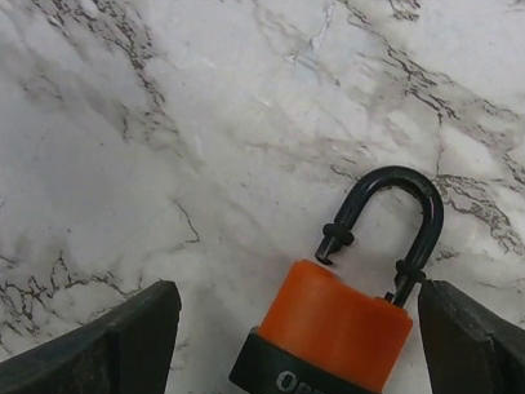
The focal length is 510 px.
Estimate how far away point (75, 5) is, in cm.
16.8
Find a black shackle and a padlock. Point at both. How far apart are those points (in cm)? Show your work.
Black shackle: pixel (387, 177), depth ≈ 16.4 cm
Padlock: pixel (317, 361), depth ≈ 14.8 cm
Offset in the image plane ≈ 5.9 cm
Depth offset = 16.4 - 14.8 = 1.6 cm
Straight-line distance = √(offset in the image plane² + depth offset²) = √(5.9² + 1.6²) = 6.1 cm
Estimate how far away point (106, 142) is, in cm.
17.0
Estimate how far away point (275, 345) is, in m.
0.15
